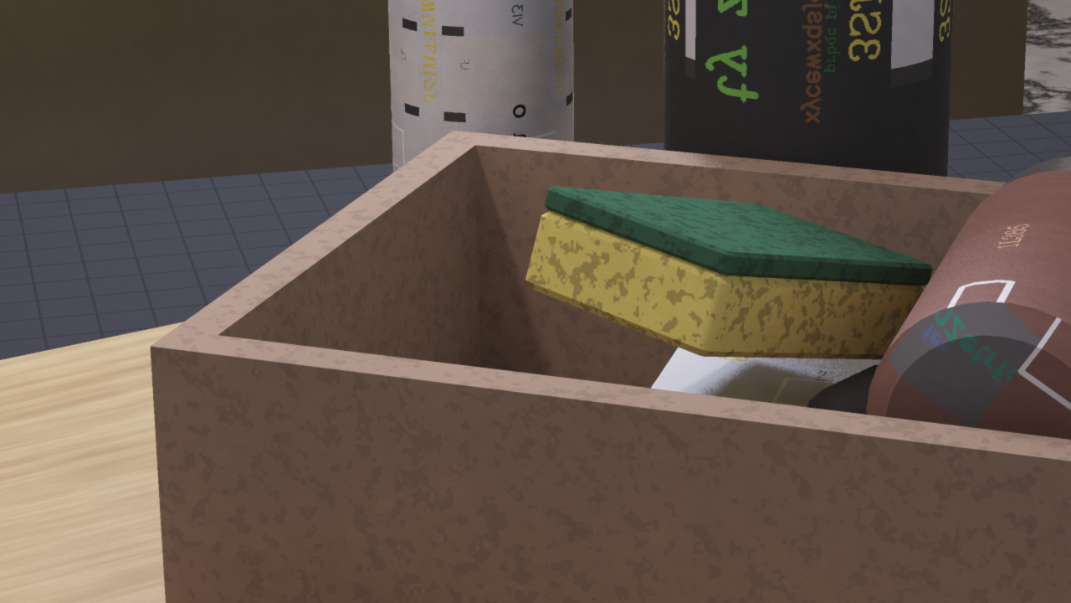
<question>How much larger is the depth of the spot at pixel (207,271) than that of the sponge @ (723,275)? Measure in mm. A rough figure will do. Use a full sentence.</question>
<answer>The depth of the spot at pixel (207,271) exceeds that of the sponge @ (723,275) by 300mm.</answer>
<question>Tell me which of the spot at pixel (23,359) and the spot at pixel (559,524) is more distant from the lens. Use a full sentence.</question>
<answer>When the spot at pixel (23,359) and the spot at pixel (559,524) are compared by camera distance, the farther is the spot at pixel (23,359).</answer>
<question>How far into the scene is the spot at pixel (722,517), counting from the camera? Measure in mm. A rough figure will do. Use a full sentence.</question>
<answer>The estimated depth of the spot at pixel (722,517) from the camera is 688mm.</answer>
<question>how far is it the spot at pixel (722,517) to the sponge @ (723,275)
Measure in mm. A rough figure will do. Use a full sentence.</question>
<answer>Taking depth into account, the spot at pixel (722,517) and the sponge @ (723,275) are 62mm apart.</answer>
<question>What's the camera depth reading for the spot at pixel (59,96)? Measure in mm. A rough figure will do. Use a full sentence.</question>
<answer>In camera coordinates, the spot at pixel (59,96) has a depth of 1230mm.</answer>
